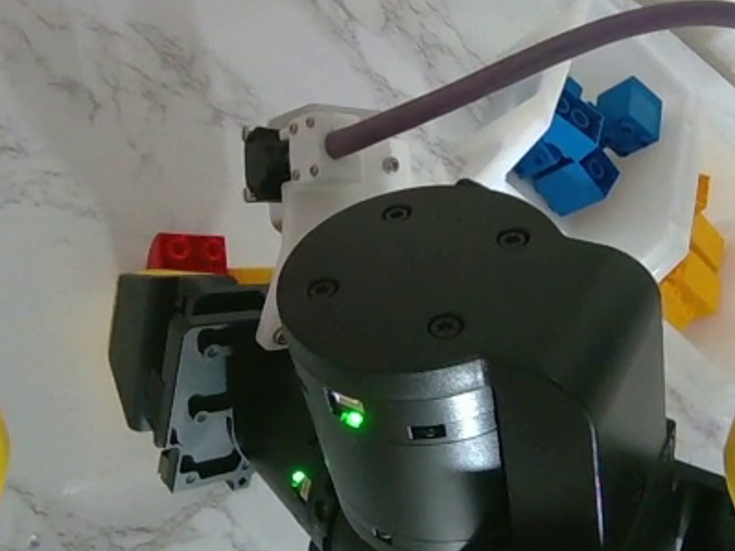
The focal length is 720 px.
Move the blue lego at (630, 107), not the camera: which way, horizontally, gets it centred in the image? left
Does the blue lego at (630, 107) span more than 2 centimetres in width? yes
